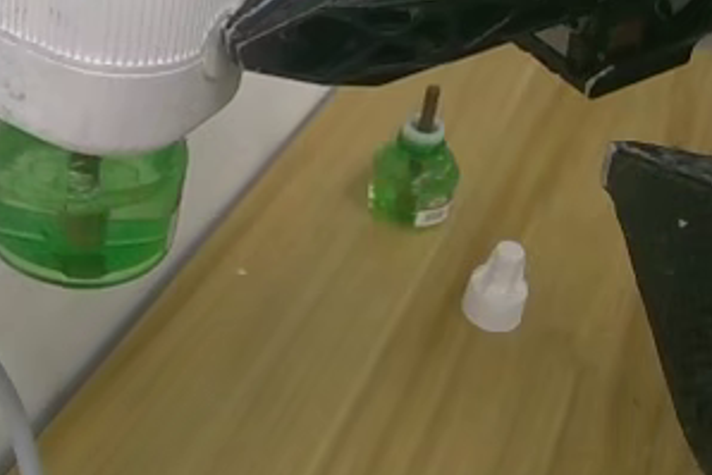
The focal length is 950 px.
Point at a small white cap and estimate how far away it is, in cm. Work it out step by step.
Location: (493, 285)
Opposite edges: (485, 331), (511, 241)
Size in pixels = √((511 - 485)² + (331 - 241)²) = 94 px
True size ≈ 4.4 cm
Distance from the camera = focal length · true size / size in pixels = 950 · 4.4 / 94 = 44.5 cm
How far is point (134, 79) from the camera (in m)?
0.161
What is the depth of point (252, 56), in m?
0.163
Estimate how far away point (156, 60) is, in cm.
16.0
